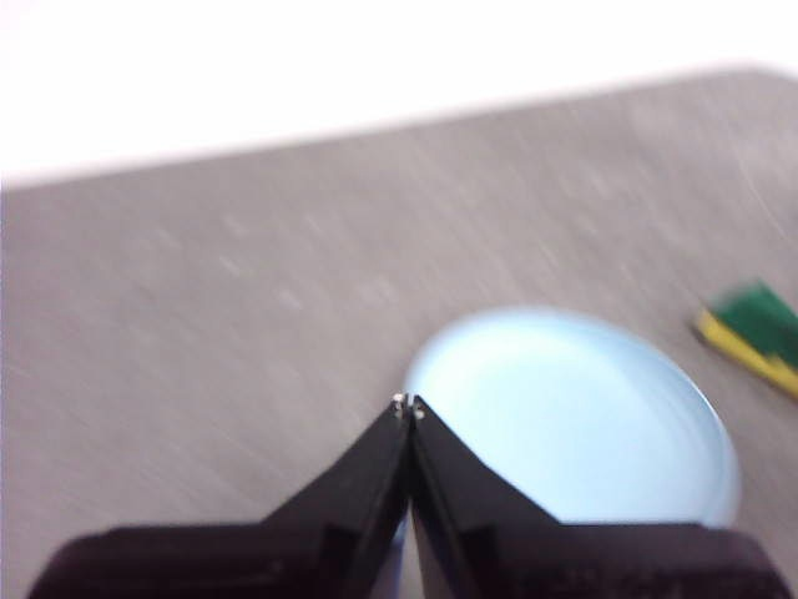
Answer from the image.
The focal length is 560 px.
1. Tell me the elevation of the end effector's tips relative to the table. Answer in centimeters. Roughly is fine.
The tips are 21 cm up.
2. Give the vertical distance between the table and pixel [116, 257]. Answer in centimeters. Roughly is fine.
It's 0 cm up.
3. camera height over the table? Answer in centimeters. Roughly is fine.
The camera is at 31 cm.
